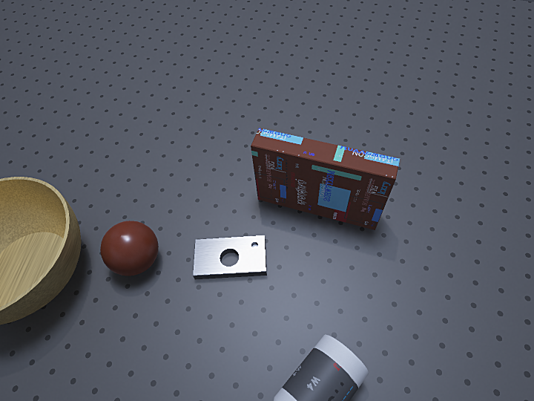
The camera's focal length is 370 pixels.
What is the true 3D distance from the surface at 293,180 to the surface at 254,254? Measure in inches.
3
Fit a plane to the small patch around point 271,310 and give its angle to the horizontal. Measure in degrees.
0
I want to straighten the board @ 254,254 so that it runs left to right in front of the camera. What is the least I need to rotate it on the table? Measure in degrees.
2
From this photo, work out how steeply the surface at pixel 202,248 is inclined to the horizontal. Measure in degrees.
0
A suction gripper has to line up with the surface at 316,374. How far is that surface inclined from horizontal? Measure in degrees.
20
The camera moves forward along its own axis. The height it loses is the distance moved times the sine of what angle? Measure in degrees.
58
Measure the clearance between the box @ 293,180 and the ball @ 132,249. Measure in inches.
5
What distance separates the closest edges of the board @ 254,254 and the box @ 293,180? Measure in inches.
2
